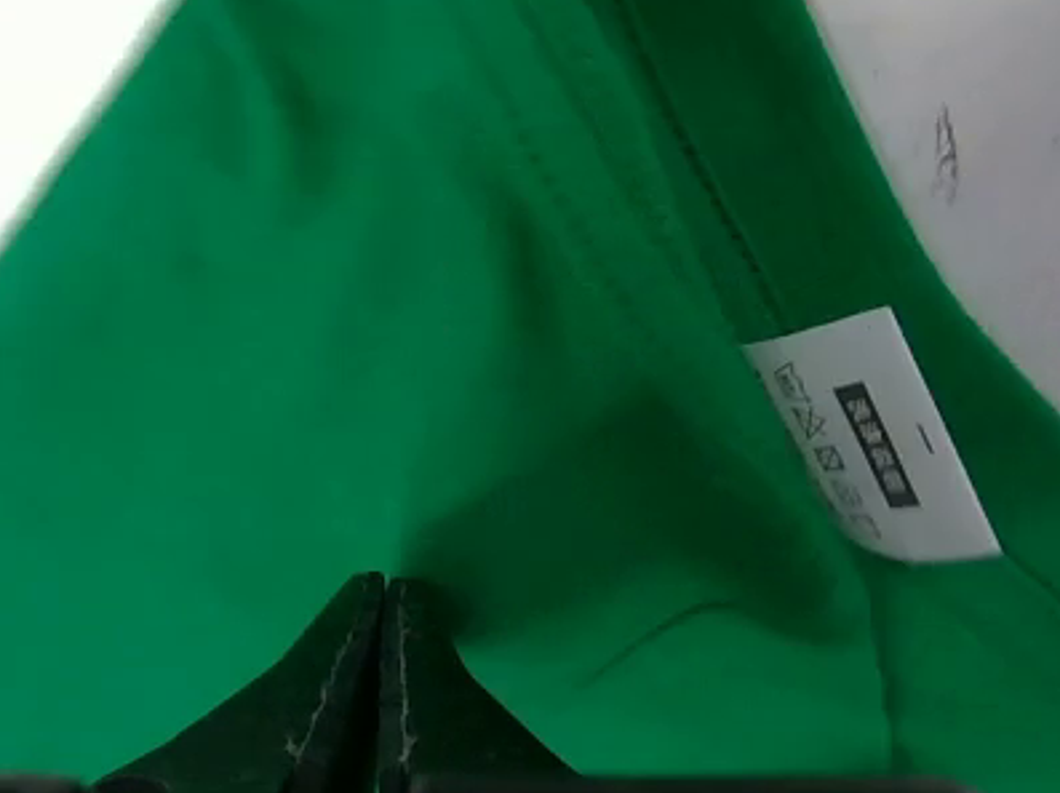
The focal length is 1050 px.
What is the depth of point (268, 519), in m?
0.172
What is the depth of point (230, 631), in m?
0.186
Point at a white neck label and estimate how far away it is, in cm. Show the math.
Location: (861, 415)
Edge pixels: (813, 477), (941, 418)
Size in the image = sqrt((941 - 813)^2 + (477 - 418)^2) = 141 px
Actual size ≈ 1.7 cm
Depth = focal length * actual size / size in the image = 1050 * 1.7 / 141 = 12.7 cm
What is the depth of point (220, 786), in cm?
7.6
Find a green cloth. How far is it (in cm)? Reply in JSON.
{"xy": [391, 281], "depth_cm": 14.5}
